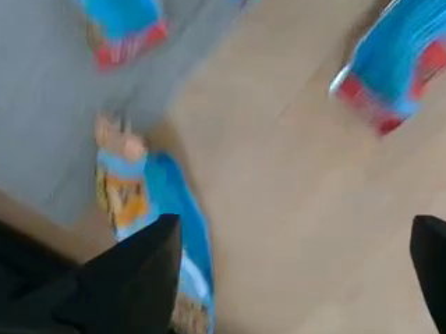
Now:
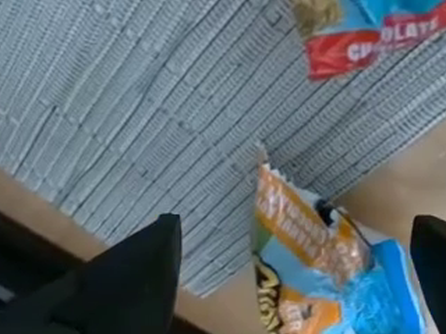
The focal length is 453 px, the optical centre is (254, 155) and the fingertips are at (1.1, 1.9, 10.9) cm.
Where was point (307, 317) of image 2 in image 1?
[124, 199]
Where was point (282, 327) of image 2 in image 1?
[111, 209]
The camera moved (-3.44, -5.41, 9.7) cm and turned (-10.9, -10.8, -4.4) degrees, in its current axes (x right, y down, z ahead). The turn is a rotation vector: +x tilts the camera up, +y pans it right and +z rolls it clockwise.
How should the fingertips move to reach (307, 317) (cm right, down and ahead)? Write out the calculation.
Same point in image 1: (124, 199)
Lens distortion: small
Corrected for the turn = (124, 199) rotated by (10.9, 10.8, 4.4) degrees = (213, 106)
Parallax in y = 106 − 317 = -211 px
Pixels from centre = 106 − 155 = -49 px
Depth = (focal length × move down − pixels from centre × move ahead) / parallax = (453 × (-5.41) − (-49) × 9.7) / (-211) = (-2450.73 − (-475.3)) / (-211) = -1975.43 / (-211) = 9.4 cm
Right of the camera = (x − centre x) × depth / focal length = (307 − 254) × 9.4 / 453 = 1.1 cm
Down from the camera = (y − centre y) × depth / focal length = (317 − 155) × 9.4 / 453 = 3.4 cm
From the fingertips = (right, down, depth) − fingertips = (1.1, 3.4, 9.4) − (1.1, 1.9, 10.9) = (0.0, 1.5, -1.5) cm
If I closed now, would that point be between the fingertips? yes
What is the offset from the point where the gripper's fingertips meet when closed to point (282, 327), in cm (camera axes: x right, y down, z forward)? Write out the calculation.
Same point in image 1: (111, 209)
Lens distortion: small
Corrected for the turn = (111, 209) rotated by (10.9, 10.8, 4.4) degrees = (201, 114)
Parallax in y = 114 − 327 = -213 px
Pixels from centre = 114 − 155 = -41 px
Depth = (focal length × move down − pixels from centre × move ahead) / parallax = (453 × (-5.41) − (-41) × 9.7) / (-213) = (-2450.73 − (-397.7)) / (-213) = -2053.03 / (-213) = 9.6 cm
Right of the camera = (x − centre x) × depth / focal length = (282 − 254) × 9.6 / 453 = 0.6 cm
Down from the camera = (y − centre y) × depth / focal length = (327 − 155) × 9.6 / 453 = 3.6 cm
From the fingertips = (right, down, depth) − fingertips = (0.6, 3.6, 9.6) − (1.1, 1.9, 10.9) = (-0.5, 1.7, -1.3) cm
If I closed now, would that point be between the fingertips? maybe
